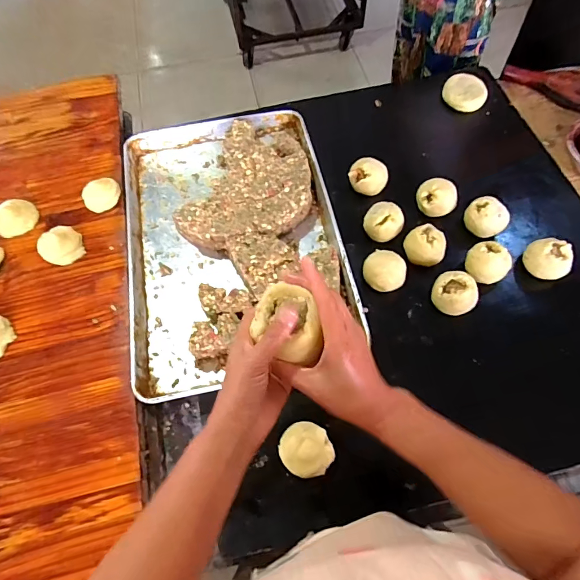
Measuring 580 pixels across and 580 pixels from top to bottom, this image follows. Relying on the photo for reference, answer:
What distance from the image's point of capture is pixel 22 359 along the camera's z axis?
0.692 m

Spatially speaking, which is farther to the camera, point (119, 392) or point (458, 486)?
point (119, 392)

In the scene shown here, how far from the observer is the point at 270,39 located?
2051 millimetres

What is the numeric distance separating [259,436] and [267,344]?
8.9 centimetres

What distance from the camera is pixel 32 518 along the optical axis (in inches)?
22.89

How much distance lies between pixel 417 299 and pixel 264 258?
295 millimetres

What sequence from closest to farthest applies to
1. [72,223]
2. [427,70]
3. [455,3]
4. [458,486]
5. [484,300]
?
1. [458,486]
2. [484,300]
3. [72,223]
4. [455,3]
5. [427,70]

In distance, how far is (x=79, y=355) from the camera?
0.689 meters

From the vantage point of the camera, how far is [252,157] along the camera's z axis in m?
0.832

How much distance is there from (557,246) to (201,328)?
0.649 m

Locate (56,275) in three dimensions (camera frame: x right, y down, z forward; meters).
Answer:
(-0.445, -0.027, 0.749)

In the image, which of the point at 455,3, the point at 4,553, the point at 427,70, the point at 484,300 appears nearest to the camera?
the point at 4,553

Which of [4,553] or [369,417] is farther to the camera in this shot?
[4,553]

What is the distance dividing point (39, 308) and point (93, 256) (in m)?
0.136

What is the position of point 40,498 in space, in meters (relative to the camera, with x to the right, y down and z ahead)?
(-0.373, 0.312, 0.587)

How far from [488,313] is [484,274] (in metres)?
0.074

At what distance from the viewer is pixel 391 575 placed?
0.272m

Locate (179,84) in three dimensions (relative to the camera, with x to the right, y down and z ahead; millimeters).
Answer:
(-620, -1150, 2194)

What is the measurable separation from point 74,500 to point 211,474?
39.3cm

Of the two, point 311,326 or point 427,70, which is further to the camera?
point 427,70

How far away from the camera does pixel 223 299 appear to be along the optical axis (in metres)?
0.696

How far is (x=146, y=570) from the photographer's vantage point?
291mm

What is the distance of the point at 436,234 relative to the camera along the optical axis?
73.7 centimetres
